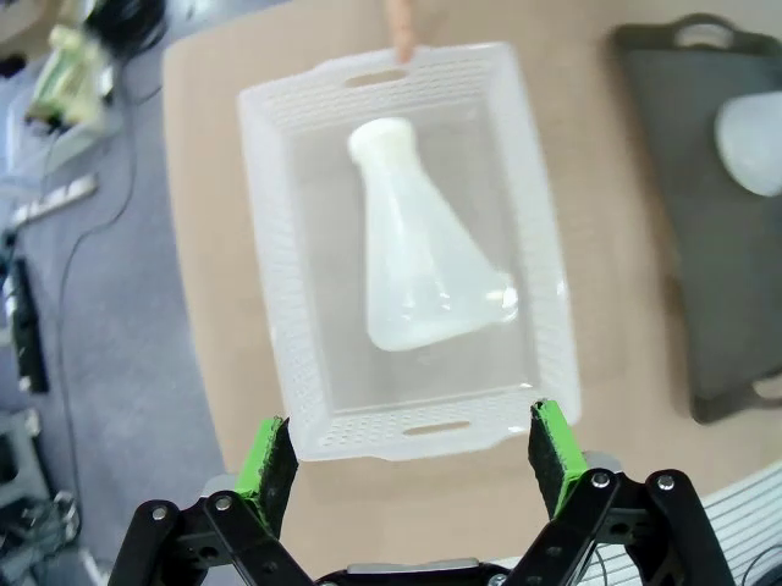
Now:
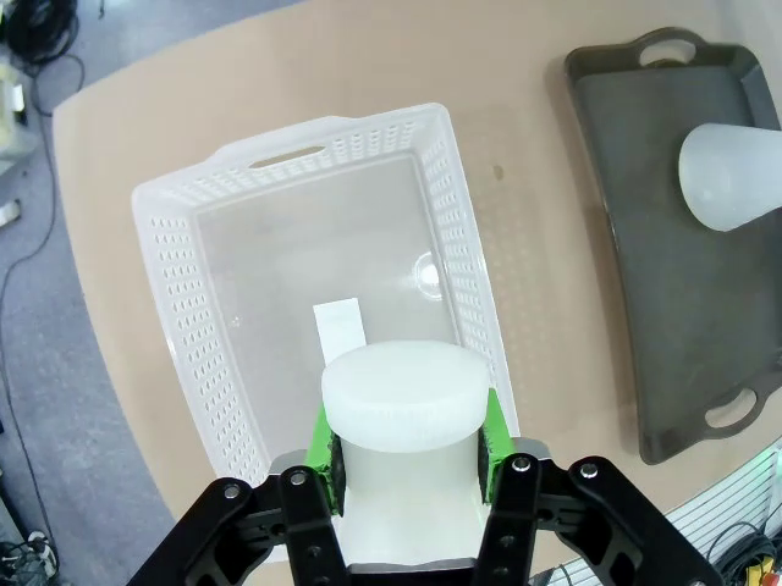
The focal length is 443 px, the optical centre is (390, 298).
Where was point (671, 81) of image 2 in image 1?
[711, 63]
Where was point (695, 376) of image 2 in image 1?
[741, 341]
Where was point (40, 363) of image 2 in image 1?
[98, 329]
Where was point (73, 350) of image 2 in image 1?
[134, 320]
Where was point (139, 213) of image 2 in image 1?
[245, 110]
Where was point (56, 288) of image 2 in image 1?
[125, 259]
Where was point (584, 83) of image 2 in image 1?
[633, 56]
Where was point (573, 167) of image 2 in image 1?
[623, 125]
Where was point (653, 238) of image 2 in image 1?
[697, 196]
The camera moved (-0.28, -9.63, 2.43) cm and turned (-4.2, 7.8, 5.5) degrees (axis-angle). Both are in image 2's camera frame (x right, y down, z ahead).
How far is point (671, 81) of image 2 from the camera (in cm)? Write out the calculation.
Match in image 1: (711, 63)
Lens distortion: too large to triangulate
Depth ≈ 33.5 cm
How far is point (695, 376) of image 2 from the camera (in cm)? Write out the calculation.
Match in image 1: (741, 341)
Lens distortion: too large to triangulate
Depth ≈ 37.4 cm
